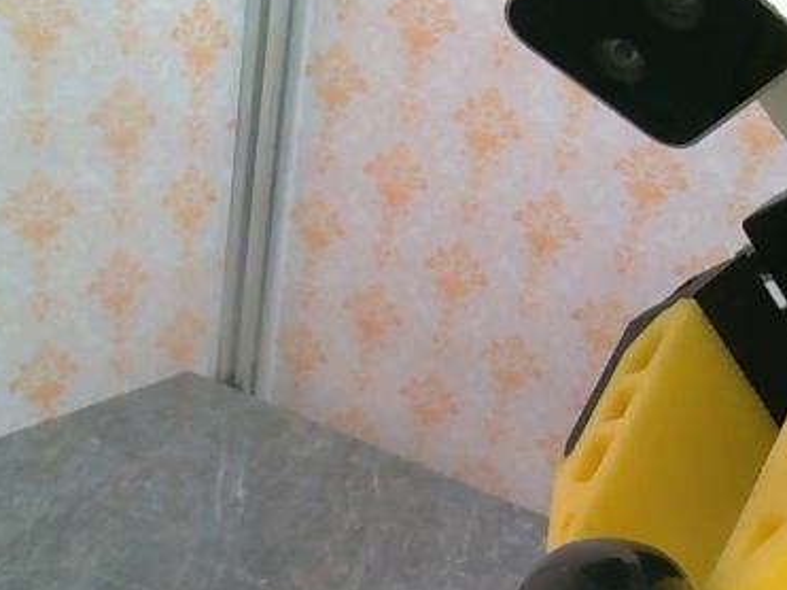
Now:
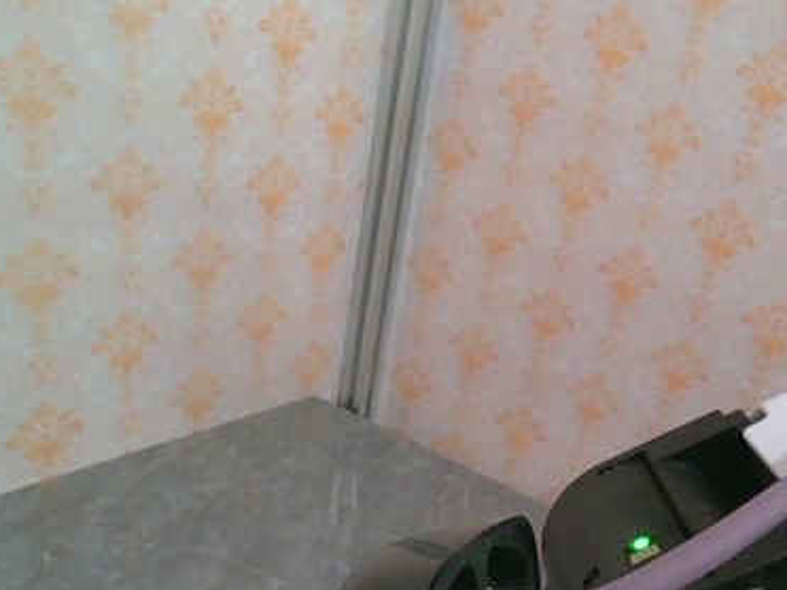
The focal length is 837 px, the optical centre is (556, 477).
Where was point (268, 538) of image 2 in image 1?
[146, 544]
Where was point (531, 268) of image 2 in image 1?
[435, 219]
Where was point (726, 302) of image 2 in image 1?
[656, 252]
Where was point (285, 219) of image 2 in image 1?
[140, 163]
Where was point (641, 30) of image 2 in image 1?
out of view
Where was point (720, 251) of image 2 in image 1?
[648, 195]
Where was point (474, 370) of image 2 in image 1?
[373, 336]
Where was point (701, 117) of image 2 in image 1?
hidden
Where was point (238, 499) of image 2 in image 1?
[105, 499]
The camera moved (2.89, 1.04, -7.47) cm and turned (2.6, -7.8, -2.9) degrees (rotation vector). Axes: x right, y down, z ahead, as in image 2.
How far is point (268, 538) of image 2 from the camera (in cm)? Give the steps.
Match in image 1: (146, 544)
Lens distortion: small
With the camera's turn undone = (146, 544) rotated by (-2.6, 7.8, 2.9) degrees = (274, 561)
Shift in y = 561 - 538 = 23 px
Pixels from centre = 561 - 477 = 84 px
Depth = (focal length × move down - pixels from centre × move ahead) / shift = (837 × 1.04 - 84 × (-7.47)) / 23 = (870.48 - (-627.48)) / 23 = 1497.96 / 23 = 65.1 cm
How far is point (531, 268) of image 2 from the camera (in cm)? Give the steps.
Match in image 1: (435, 219)
Lens distortion: small
With the camera's turn undone = (435, 219) rotated by (-2.6, 7.8, 2.9) degrees = (562, 259)
Shift in x = 562 - 531 = 31 px
Pixels from centre = 562 - 556 = 6 px
Depth = (focal length × move right - pixels from centre × move ahead) / shift = (837 × 2.89 - 6 × (-7.47)) / 31 = (2418.93 - (-44.82)) / 31 = 2463.75 / 31 = 79.5 cm
